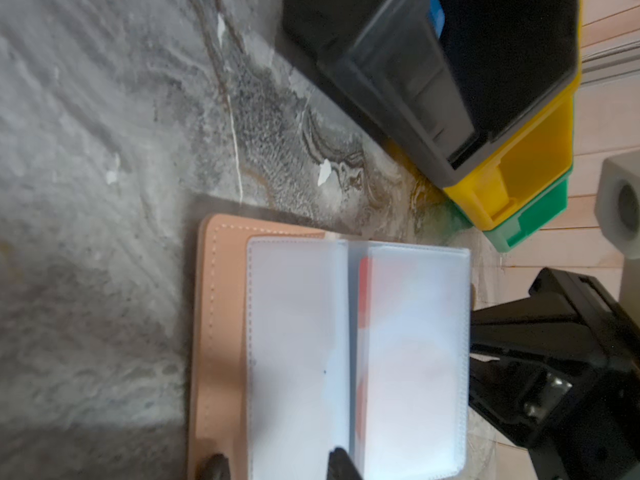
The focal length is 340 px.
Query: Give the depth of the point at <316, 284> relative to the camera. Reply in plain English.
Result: From where the picture was taken, the point at <316, 284> is about 12.1cm away.
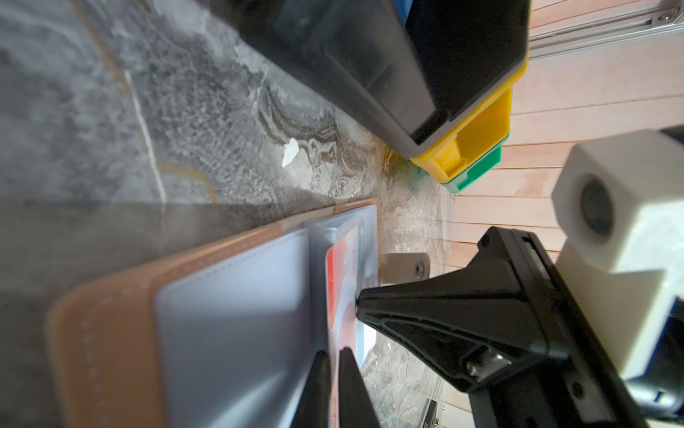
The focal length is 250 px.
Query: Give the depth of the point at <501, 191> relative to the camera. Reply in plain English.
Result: From where the picture was taken, the point at <501, 191> is about 66.7cm away.
